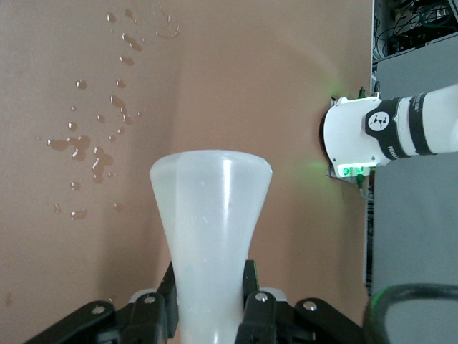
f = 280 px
Figure out the distance from the fingertips to the sauce bottle located at (x=210, y=214). (Unit: millimetres) Leave out the unit.
56
